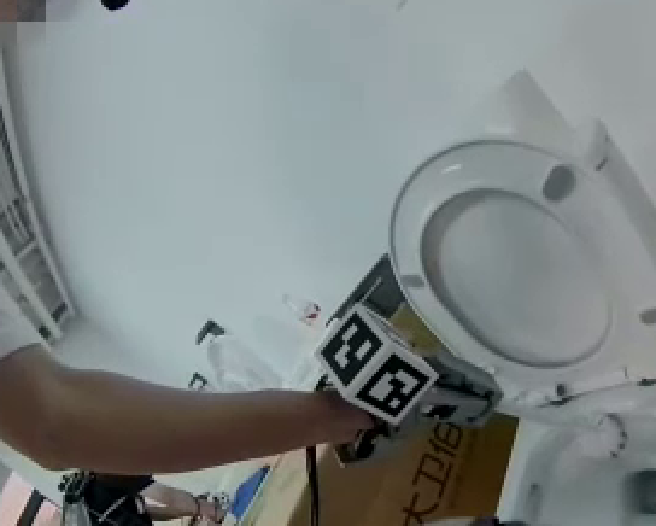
measured depth of the spot at x=244, y=305 = 1564 millimeters.
depth separation the spot at x=647, y=346 to the spot at x=466, y=358 = 229 millimeters.
direct distance the spot at x=647, y=346–the spot at x=179, y=191 = 1376 millimeters.
the spot at x=541, y=244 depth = 381 millimeters.
